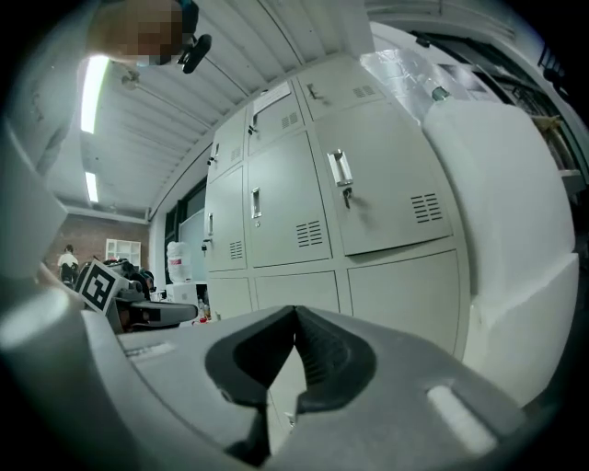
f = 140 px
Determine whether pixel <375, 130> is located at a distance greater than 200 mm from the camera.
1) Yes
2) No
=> 1
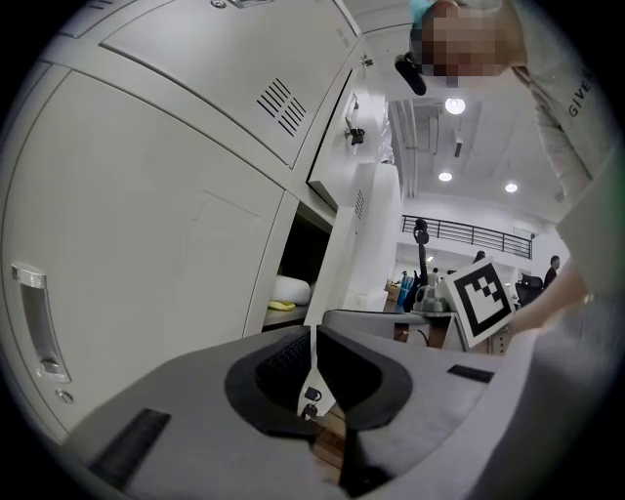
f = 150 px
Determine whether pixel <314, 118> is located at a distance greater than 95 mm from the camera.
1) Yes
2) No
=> 1
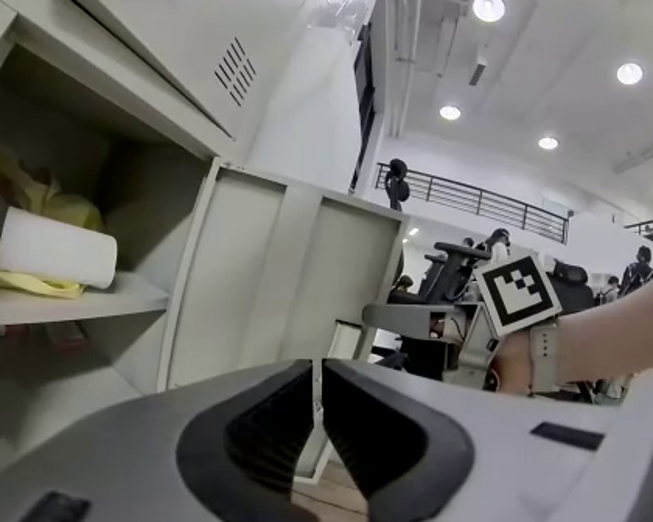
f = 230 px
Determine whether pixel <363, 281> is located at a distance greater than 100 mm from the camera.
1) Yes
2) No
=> 1
